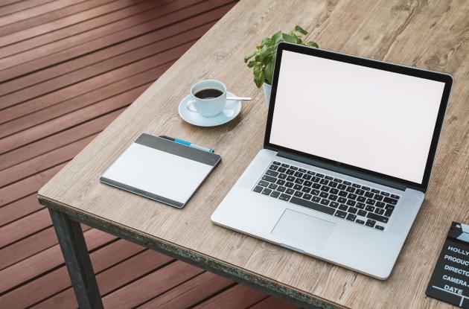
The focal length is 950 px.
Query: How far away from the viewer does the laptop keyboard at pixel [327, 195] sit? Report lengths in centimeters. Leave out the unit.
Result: 185.4
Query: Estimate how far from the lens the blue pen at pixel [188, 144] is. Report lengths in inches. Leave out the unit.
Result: 78.9
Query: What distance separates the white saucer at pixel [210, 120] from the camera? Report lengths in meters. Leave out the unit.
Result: 2.056
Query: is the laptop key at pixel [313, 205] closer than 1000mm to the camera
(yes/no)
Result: no
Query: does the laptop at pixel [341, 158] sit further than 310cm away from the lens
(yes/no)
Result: no
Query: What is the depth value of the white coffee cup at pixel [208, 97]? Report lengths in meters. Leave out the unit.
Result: 2.086
